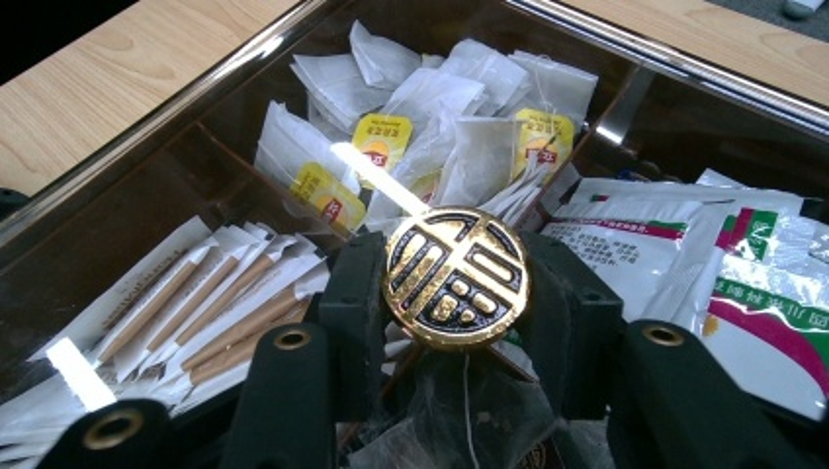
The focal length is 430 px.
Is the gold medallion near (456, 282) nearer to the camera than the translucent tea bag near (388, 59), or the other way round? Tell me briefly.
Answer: The gold medallion is nearer.
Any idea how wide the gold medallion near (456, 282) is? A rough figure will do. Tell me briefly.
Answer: Maybe 3 centimetres.
